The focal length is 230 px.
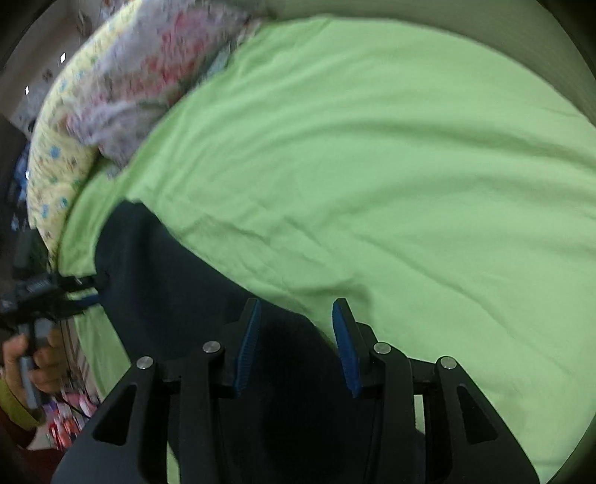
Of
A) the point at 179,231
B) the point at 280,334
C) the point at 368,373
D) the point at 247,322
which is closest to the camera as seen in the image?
the point at 368,373

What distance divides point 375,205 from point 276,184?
80mm

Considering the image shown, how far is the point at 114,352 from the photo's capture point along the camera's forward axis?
8.18 inches

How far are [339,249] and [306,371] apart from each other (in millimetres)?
79

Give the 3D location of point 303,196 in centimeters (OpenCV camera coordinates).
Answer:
(0.5, -3.6, 16.4)

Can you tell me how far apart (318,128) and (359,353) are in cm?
16.5

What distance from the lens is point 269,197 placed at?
0.177 meters

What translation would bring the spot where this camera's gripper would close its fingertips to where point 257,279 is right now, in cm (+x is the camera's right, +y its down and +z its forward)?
(-3.0, -1.2, 3.4)

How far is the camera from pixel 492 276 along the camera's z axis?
97 millimetres

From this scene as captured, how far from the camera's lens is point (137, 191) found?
0.947 ft

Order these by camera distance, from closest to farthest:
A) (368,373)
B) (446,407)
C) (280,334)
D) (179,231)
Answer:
(446,407) < (368,373) < (280,334) < (179,231)

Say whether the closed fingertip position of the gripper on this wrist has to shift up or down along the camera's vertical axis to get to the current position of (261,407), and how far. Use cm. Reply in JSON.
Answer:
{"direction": "down", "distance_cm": 6.6}

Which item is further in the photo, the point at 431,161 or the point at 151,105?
the point at 151,105

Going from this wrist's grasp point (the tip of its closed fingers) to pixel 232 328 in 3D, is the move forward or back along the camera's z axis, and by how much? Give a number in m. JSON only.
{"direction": "back", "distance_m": 0.039}

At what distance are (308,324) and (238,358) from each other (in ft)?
0.226

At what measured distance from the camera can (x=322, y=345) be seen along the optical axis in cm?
12.8

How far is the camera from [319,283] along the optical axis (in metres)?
0.143

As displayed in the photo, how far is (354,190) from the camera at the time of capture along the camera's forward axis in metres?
0.146

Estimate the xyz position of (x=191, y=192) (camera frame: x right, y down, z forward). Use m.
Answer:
(-0.114, -0.057, 0.226)

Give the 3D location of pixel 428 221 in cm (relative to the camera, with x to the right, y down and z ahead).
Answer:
(7.8, -1.5, 12.1)

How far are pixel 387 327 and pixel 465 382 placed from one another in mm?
67

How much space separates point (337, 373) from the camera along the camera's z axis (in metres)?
0.119

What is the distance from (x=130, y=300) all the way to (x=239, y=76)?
334mm

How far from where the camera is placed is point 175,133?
0.951 ft

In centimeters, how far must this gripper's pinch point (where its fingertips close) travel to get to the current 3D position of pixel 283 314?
1.5

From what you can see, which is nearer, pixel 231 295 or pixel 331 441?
pixel 331 441

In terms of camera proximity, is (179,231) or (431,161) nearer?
(431,161)
